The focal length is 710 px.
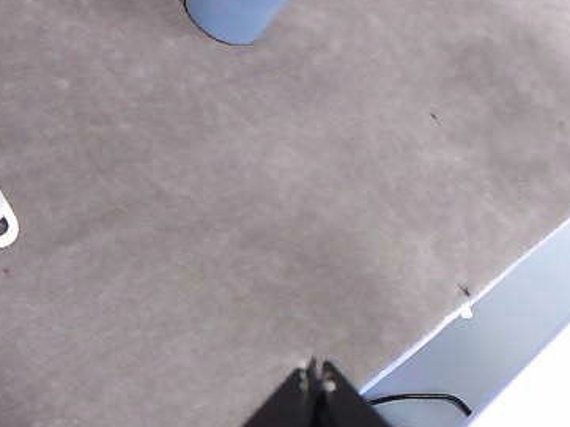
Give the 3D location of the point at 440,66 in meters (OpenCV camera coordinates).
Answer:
(0.133, -0.126, 0.615)

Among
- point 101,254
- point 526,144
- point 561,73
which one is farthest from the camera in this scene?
point 561,73

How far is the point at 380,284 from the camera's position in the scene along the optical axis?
439 millimetres

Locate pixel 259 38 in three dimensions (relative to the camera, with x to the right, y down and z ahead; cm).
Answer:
(-1.9, -12.8, 53.0)

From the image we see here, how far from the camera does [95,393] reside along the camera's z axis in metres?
0.33

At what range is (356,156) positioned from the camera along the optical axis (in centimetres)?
50.0

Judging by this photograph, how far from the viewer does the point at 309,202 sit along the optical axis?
0.45 m

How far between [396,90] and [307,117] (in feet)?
0.33

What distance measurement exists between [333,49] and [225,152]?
16.3 centimetres

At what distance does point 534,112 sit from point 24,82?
1.427 ft

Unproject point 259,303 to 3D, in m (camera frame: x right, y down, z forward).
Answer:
(-0.014, 0.050, 0.392)

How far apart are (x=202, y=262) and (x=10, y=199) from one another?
10.2cm

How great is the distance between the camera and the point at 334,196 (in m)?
0.47

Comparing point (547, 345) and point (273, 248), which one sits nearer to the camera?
point (273, 248)

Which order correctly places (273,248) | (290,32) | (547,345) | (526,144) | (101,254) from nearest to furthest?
(101,254) < (273,248) < (547,345) < (290,32) < (526,144)

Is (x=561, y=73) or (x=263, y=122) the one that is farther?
(x=561, y=73)

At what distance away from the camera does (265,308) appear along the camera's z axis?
0.39m

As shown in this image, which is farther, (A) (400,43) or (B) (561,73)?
(B) (561,73)

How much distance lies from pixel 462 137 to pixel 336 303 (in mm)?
221

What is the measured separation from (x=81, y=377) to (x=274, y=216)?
155mm

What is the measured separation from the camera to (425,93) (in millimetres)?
584

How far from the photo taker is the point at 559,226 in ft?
1.83

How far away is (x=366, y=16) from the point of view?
61.1cm
